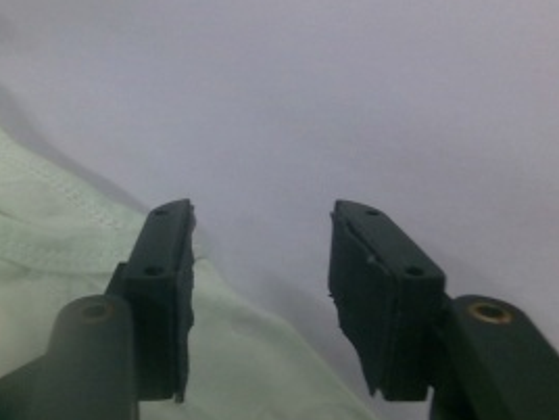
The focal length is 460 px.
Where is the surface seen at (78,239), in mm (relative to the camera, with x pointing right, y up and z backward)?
(-54, -8, -117)

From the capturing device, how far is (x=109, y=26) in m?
0.196

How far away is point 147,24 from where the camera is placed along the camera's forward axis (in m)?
0.198

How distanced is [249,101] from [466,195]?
81 millimetres

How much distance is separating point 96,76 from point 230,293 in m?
0.116

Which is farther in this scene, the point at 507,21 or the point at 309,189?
the point at 507,21

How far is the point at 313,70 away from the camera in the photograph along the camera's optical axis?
0.594ft

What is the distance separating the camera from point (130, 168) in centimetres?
15.1

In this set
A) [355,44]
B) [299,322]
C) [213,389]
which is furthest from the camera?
[355,44]

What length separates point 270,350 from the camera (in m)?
0.098

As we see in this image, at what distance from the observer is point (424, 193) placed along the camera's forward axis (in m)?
0.150

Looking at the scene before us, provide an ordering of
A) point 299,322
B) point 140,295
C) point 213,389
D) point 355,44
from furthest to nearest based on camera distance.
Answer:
point 355,44, point 299,322, point 213,389, point 140,295

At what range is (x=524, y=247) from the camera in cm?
14.1

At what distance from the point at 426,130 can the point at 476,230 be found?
0.041m

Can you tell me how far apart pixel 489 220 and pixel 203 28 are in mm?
136

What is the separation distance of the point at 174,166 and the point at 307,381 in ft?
0.283

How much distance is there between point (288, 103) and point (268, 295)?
7.6 centimetres

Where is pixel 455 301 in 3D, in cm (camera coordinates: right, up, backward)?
(2.6, -1.4, -7.1)

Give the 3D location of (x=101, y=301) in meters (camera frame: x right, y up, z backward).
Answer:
(-0.028, -0.014, -0.068)

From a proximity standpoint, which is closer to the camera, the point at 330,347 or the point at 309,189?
the point at 330,347

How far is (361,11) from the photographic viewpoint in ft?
0.671

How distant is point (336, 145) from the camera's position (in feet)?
0.523
